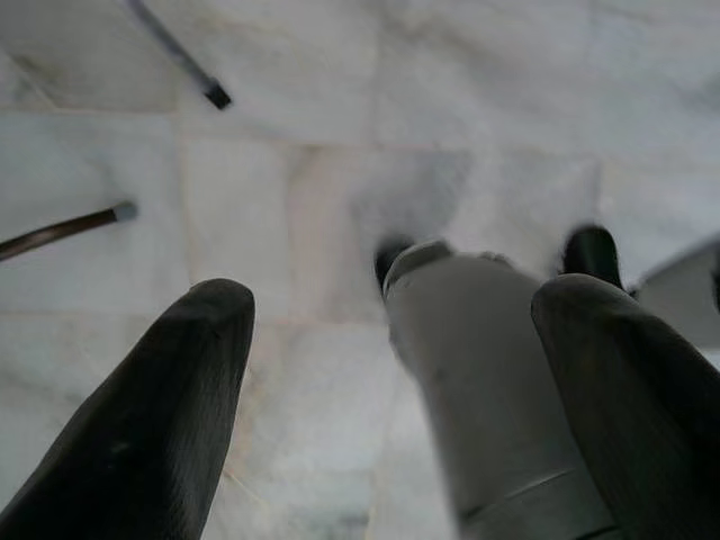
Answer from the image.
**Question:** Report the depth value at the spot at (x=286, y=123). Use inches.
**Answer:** roughly 24.1 in

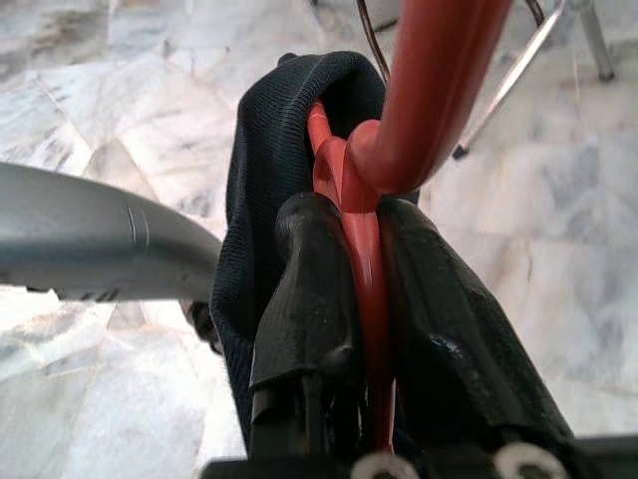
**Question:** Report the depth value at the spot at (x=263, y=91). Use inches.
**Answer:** roughly 4.8 in

